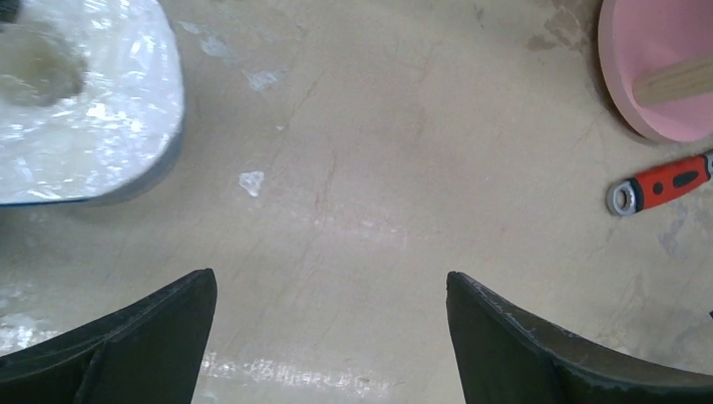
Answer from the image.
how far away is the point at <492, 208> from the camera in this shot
0.361 m
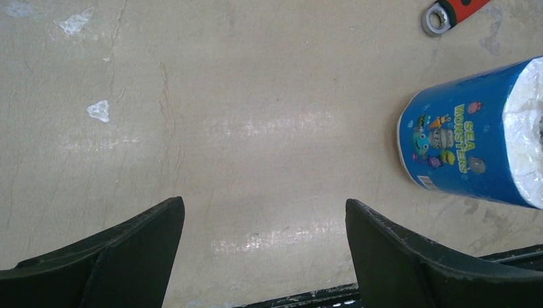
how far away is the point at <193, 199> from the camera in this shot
0.257 m
